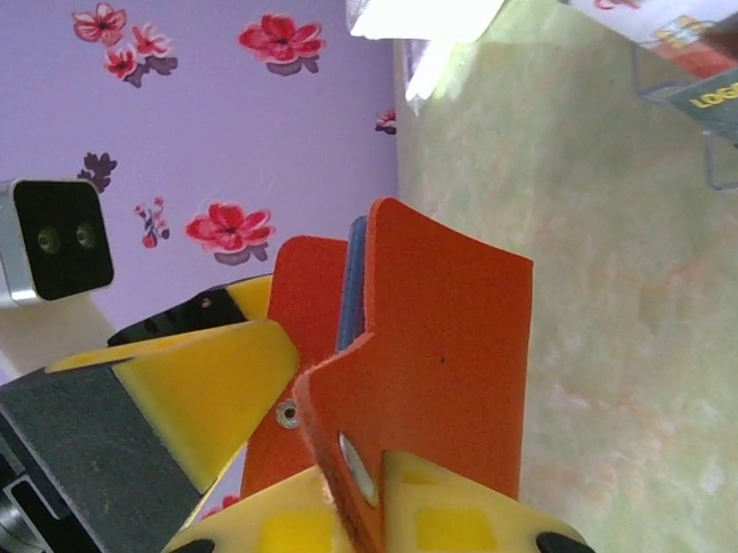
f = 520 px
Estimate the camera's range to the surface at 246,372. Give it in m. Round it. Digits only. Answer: 0.13
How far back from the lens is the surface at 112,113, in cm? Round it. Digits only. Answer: 70
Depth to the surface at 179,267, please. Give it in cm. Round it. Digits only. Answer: 71
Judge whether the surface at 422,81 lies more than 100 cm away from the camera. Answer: Nope
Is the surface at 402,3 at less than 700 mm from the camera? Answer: Yep
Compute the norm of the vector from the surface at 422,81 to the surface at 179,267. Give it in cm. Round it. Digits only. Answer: 42
